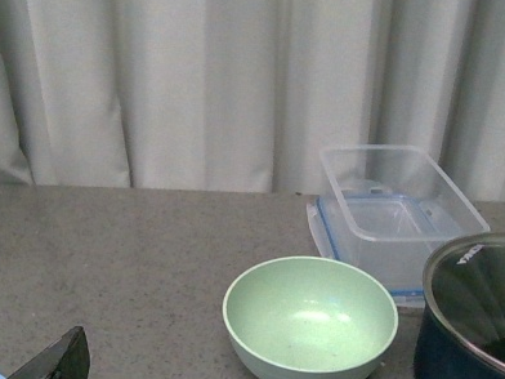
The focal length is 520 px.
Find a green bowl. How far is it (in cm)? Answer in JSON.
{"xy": [312, 321], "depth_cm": 44.9}
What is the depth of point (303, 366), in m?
0.414
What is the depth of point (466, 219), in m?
0.518
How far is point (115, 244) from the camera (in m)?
0.578
